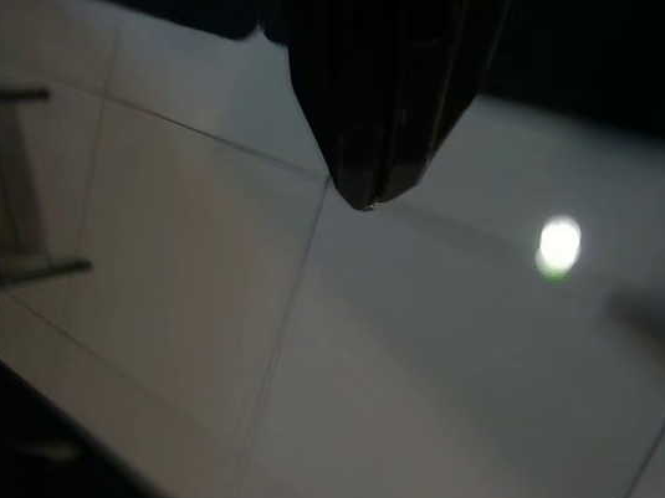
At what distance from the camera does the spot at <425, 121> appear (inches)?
3in.
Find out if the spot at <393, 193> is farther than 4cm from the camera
Yes.
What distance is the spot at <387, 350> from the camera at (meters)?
0.85m.
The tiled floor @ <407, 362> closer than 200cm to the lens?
Yes.
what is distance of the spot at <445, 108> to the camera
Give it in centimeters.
7cm.
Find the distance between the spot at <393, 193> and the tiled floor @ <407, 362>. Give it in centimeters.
78cm.
